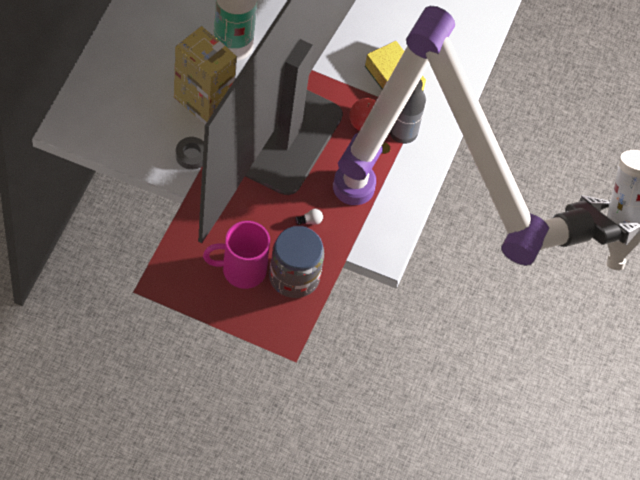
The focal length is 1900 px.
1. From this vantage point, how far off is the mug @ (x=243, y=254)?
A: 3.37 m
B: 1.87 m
A
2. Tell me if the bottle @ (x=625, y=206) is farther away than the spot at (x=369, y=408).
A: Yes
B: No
B
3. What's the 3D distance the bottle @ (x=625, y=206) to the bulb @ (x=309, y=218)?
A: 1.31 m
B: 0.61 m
B
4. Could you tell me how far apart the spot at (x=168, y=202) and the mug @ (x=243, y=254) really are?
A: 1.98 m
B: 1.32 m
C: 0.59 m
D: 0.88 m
D
